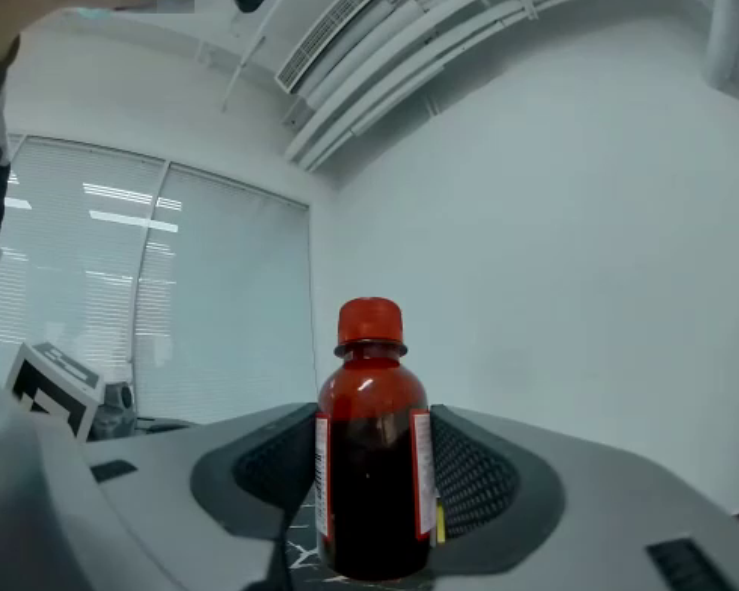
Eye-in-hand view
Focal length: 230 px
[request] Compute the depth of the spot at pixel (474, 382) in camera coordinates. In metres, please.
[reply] About 0.986 m
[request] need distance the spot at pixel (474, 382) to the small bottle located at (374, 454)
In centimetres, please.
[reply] About 108.7 cm
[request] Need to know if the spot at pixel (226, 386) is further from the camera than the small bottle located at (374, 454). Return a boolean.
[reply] True
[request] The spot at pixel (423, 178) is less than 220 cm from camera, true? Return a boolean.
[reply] True
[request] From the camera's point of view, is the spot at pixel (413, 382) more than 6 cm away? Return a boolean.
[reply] True
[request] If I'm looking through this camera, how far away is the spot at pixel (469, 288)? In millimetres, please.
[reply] About 1065 mm
